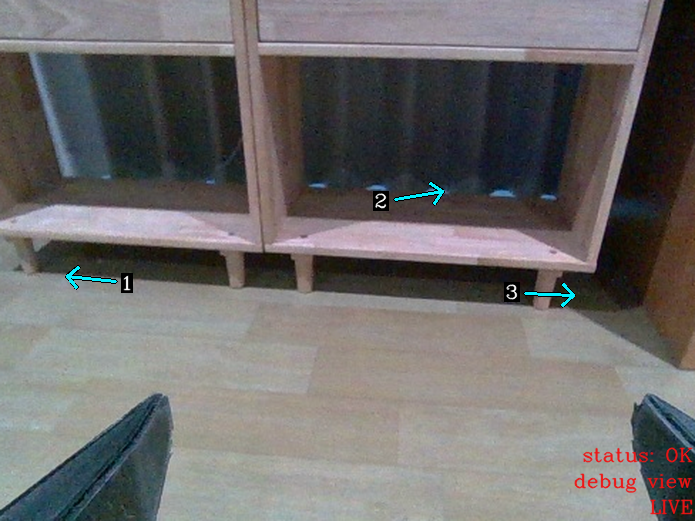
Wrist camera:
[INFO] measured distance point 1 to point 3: 1.04 m
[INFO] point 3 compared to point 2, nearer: Point 3
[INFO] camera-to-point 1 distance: 1.20 m
